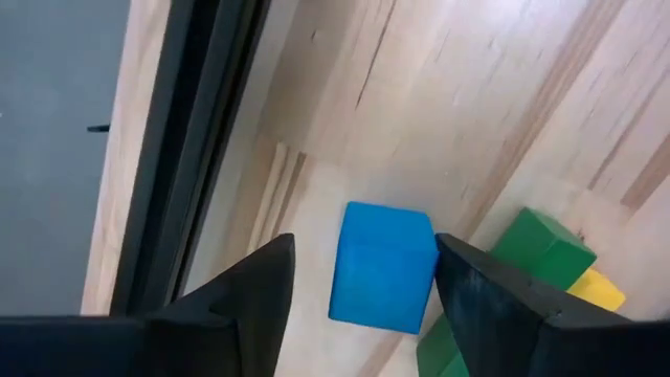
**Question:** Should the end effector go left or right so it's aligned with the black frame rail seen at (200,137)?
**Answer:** left

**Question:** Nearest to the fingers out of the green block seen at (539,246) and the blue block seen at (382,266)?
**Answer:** the blue block

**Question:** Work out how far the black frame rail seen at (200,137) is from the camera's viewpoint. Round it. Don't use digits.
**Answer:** twelve centimetres

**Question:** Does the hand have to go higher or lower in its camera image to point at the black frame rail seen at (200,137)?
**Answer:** up

